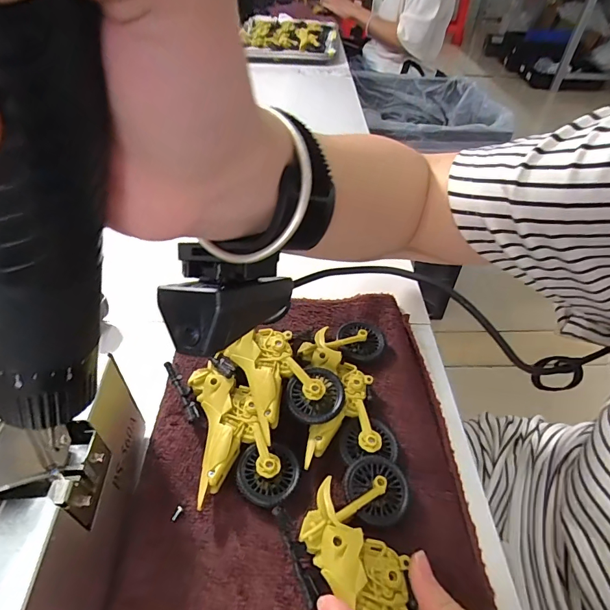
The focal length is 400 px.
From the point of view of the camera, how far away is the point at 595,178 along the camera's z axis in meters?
0.21

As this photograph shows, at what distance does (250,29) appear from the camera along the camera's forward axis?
41.16 inches

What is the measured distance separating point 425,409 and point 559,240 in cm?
13.8

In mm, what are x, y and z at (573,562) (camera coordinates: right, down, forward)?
(183, 175, 271)

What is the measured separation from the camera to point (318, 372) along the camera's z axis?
0.27m

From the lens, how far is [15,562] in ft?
0.48

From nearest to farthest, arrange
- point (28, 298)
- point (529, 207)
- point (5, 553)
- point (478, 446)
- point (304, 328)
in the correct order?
point (28, 298) → point (5, 553) → point (529, 207) → point (304, 328) → point (478, 446)

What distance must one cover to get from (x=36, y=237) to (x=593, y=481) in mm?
333

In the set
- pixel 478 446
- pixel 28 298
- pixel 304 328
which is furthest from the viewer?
pixel 478 446

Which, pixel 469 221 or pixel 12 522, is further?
pixel 469 221

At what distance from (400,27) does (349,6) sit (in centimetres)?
18.9

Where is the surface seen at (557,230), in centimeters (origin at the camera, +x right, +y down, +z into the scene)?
(14.9, -4.4, 23.5)

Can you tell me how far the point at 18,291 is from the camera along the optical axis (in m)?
0.12

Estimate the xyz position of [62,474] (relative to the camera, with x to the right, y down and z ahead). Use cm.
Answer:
(-10.7, 7.5, 17.7)

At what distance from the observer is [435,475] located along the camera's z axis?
0.814ft

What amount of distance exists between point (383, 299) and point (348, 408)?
0.12 metres

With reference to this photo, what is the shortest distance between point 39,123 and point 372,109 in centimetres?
135.9

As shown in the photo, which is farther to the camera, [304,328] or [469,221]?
[304,328]

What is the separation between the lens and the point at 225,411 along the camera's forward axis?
258mm

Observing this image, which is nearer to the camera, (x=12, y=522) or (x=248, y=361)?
(x=12, y=522)

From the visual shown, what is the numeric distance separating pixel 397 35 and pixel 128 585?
5.052 feet

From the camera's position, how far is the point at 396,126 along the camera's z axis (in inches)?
37.44

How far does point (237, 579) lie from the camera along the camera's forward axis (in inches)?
8.24
